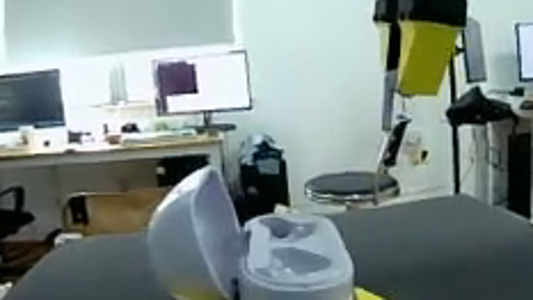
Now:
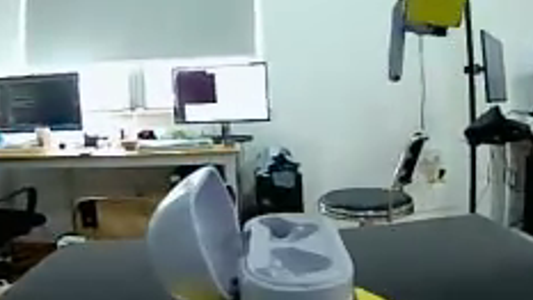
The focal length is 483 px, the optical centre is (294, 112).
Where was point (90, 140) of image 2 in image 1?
[74, 136]
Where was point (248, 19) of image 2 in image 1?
[225, 8]
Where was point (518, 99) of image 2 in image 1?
[498, 79]
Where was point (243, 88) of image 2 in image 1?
[224, 77]
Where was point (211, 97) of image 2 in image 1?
[192, 87]
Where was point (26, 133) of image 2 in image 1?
[10, 132]
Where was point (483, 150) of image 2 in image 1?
[465, 130]
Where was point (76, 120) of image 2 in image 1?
[59, 116]
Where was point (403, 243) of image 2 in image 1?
[393, 230]
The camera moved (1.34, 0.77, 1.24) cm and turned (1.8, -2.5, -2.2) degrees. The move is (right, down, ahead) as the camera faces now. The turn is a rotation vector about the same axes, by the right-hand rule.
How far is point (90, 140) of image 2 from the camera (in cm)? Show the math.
Match in image 1: (74, 136)
Lens distortion: too large to triangulate
Depth by eye ~ 228.0 cm
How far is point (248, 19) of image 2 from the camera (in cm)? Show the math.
Match in image 1: (225, 8)
Lens distortion: small
Corrected for the turn = (225, 8) rotated by (-1.8, 2.5, 2.2) degrees = (250, 22)
Parallax in y = 22 - 19 = 3 px, too small to triangulate
Depth by eye ~ 273.6 cm
